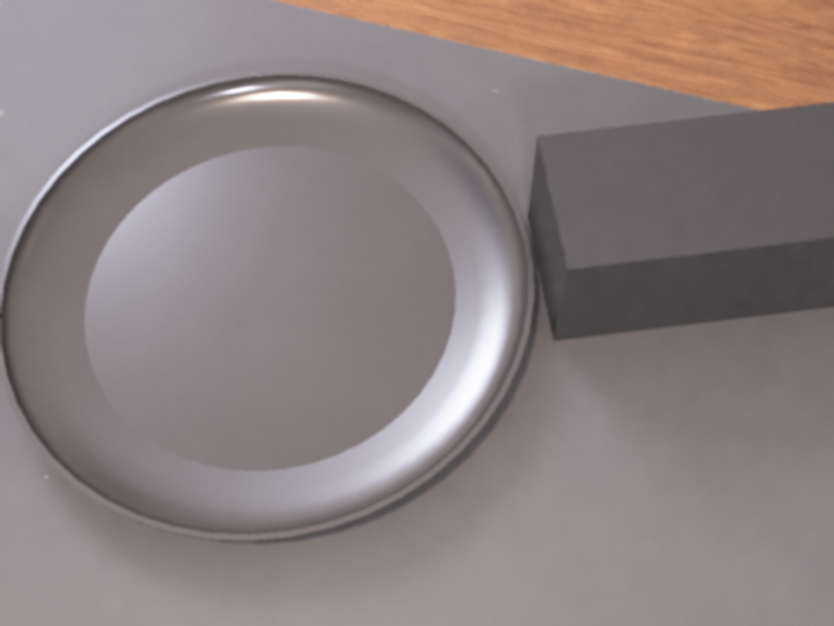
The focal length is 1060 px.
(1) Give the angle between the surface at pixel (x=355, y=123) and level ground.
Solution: 18°
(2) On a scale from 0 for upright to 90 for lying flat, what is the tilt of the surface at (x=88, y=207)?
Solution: 73°
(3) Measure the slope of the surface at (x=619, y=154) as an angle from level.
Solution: 0°
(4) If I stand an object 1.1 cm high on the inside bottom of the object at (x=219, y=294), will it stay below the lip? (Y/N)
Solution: Y
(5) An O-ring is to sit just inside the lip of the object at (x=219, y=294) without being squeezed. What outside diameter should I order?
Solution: 26.7 cm
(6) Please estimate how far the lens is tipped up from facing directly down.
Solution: 29°
